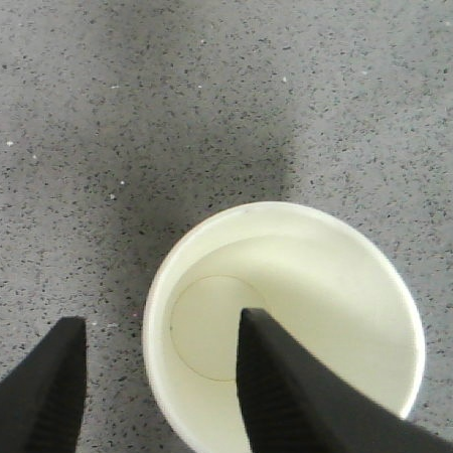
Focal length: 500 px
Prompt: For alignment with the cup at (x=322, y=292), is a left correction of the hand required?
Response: No.

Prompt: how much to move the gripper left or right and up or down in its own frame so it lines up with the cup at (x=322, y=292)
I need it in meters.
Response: 0.063 meters to the right / 0.022 meters down.

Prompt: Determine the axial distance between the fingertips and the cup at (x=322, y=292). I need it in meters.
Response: 0.063 meters.

